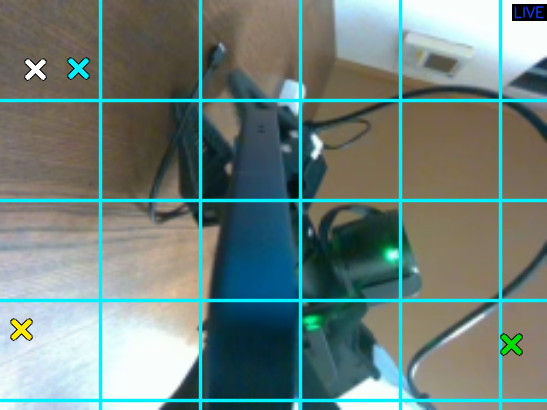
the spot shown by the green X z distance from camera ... 83.7 cm
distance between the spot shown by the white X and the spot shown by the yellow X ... 14.6 cm
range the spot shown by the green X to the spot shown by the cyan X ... 95.9 cm
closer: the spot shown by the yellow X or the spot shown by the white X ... the spot shown by the white X
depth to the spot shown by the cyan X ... 18.9 cm
